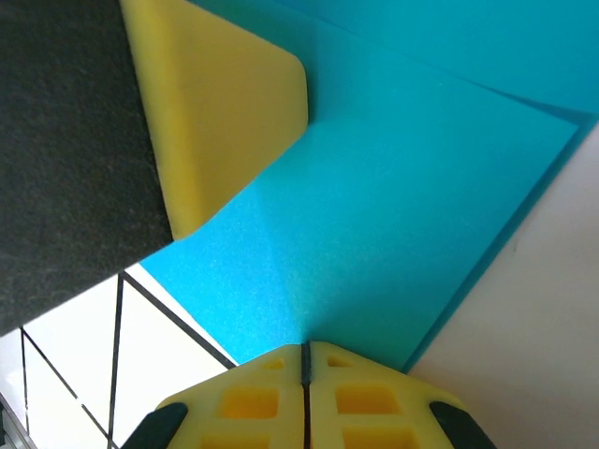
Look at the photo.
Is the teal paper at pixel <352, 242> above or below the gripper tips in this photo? Above
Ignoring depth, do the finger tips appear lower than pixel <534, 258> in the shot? Yes
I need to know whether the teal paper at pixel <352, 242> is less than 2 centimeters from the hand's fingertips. No
